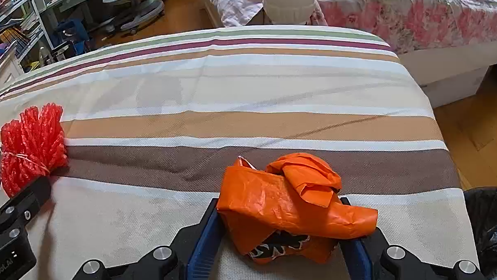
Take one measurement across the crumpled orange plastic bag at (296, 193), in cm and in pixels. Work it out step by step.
Physical span ≈ 4.2 cm
Edge pixels: (296, 153), (298, 254)
Apparent span = √((298 - 296)² + (254 - 153)²) = 101 px
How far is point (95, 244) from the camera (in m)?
0.11
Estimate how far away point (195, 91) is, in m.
0.18
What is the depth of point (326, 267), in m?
0.10
